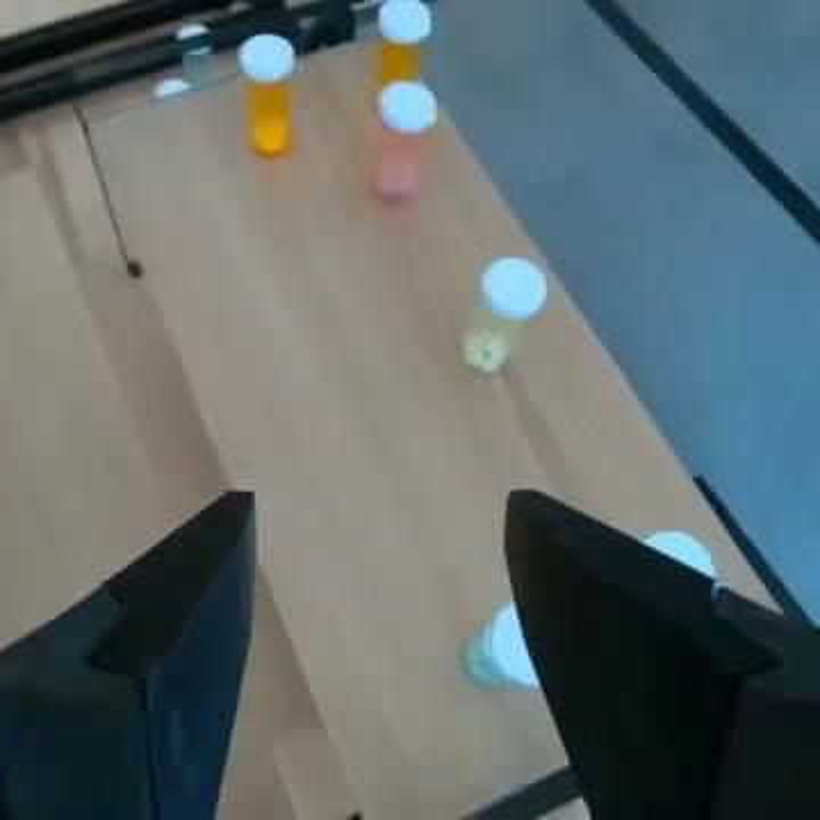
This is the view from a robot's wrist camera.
1. Gripper aimed at the round white cap seen at <515, 283>, within 2 inches? Answer in JSON.
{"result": false}
2. how much distance between gripper fingers and the orange-bodied bottle seen at <397, 53>
Give it in inches. Answer in JSON.
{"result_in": 13.4}
3. How far ahead along the tool axis is the round white cap seen at <515, 283> from the TCP in inches? Answer in JSON.
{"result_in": 8.0}
